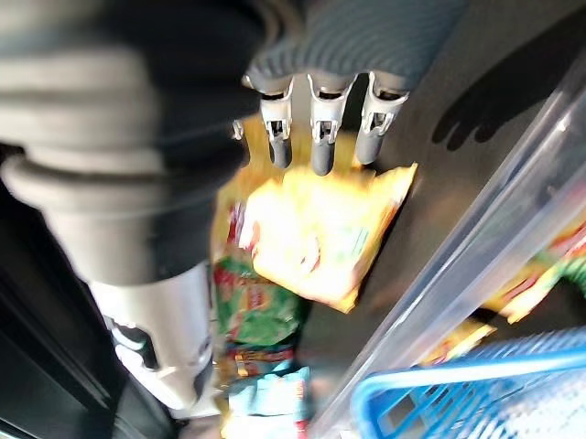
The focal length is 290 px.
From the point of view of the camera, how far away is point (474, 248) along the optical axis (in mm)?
199

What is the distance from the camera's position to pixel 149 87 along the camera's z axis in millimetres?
46

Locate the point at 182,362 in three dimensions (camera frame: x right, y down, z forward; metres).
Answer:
(-0.028, 0.038, 0.086)

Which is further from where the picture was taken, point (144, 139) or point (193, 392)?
point (193, 392)

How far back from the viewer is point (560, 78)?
14.4 centimetres

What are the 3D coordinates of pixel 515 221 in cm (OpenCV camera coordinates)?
(14.2, -0.7, 17.5)

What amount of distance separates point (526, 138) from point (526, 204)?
1.47 inches

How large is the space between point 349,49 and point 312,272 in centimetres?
25.4

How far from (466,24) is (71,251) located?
24.8 cm

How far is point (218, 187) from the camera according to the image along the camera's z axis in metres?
0.065

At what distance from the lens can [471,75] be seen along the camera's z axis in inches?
7.36

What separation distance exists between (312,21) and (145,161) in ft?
0.156

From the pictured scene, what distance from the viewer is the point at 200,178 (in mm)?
60

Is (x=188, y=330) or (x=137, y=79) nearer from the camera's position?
(x=137, y=79)

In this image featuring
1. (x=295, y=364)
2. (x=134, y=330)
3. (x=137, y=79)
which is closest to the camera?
(x=137, y=79)

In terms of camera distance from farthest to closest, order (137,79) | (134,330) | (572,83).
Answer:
(572,83) > (134,330) > (137,79)

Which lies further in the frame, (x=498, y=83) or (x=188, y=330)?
(x=498, y=83)

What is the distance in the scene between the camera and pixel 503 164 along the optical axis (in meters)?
0.175

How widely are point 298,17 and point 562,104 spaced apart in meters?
0.162

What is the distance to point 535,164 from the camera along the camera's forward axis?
16.0cm

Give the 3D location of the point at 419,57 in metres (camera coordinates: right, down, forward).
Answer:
(0.040, -0.051, 0.083)

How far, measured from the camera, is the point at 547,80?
149 millimetres

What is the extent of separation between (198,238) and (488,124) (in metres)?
0.200
